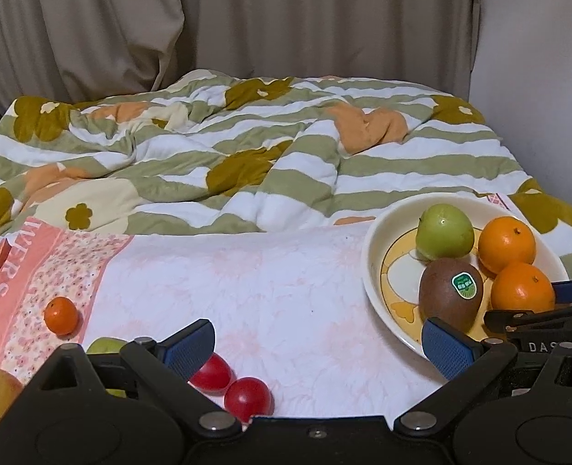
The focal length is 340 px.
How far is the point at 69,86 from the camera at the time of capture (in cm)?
110.1

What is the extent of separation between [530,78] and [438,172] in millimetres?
515

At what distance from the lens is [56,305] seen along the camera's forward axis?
25.9 centimetres

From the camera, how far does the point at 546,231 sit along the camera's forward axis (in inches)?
17.25

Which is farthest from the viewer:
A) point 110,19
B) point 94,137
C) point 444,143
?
point 110,19

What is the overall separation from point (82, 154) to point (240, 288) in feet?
2.613

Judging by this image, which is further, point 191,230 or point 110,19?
point 110,19

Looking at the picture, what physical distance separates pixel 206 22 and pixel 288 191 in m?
0.910

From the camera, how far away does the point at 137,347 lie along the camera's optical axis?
0.096 m

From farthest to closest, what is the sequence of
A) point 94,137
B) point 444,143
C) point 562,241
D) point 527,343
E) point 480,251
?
point 94,137, point 444,143, point 562,241, point 480,251, point 527,343

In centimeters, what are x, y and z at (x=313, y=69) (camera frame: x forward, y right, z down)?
(126.3, 9.9, -65.5)

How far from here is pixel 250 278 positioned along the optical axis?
30.4cm

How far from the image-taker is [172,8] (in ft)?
3.127

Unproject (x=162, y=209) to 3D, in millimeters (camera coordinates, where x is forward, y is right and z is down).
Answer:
(670, -255, -48)

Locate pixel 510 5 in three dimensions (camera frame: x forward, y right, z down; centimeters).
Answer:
(74.1, 69.7, -75.2)

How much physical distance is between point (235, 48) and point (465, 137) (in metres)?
0.912

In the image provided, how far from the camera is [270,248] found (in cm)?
33.3

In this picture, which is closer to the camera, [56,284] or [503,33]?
[56,284]

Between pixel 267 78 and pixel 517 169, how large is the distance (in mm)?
923

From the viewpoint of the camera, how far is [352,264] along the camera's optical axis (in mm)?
307

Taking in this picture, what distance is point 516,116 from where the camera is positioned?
876 mm

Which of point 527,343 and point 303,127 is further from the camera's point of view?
point 303,127

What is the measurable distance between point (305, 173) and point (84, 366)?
1.981 ft
